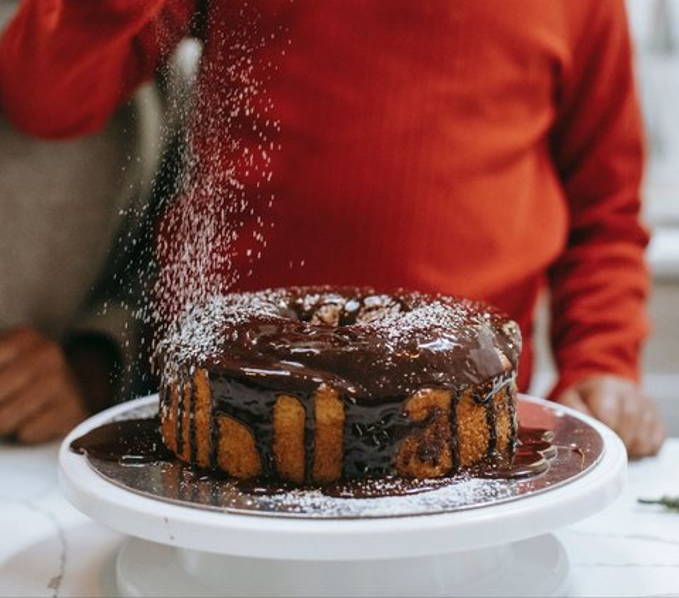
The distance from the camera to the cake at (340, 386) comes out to 0.813 meters.
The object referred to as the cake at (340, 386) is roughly 0.195 meters long.
